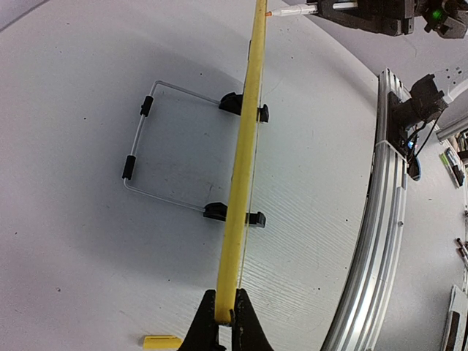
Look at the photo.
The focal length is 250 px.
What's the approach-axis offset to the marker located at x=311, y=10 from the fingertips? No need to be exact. About 16 cm.
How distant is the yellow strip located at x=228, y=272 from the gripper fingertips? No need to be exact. About 3 cm.
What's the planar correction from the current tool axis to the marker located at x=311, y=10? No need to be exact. 7 cm right, 14 cm up.
